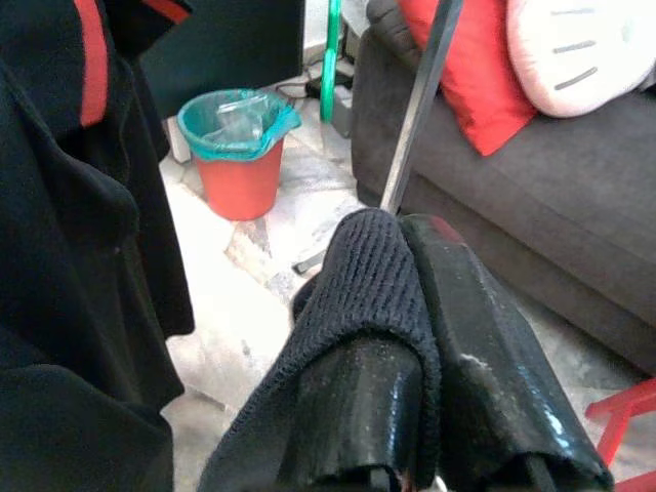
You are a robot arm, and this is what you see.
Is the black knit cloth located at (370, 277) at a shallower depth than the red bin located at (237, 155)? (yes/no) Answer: yes
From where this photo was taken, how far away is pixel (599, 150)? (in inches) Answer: 26.8 in
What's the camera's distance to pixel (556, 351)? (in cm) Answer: 89.6 cm
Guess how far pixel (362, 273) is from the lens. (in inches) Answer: 2.6 in
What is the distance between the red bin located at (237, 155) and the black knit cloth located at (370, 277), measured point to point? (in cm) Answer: 85.6 cm
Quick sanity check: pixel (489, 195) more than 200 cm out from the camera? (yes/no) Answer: no
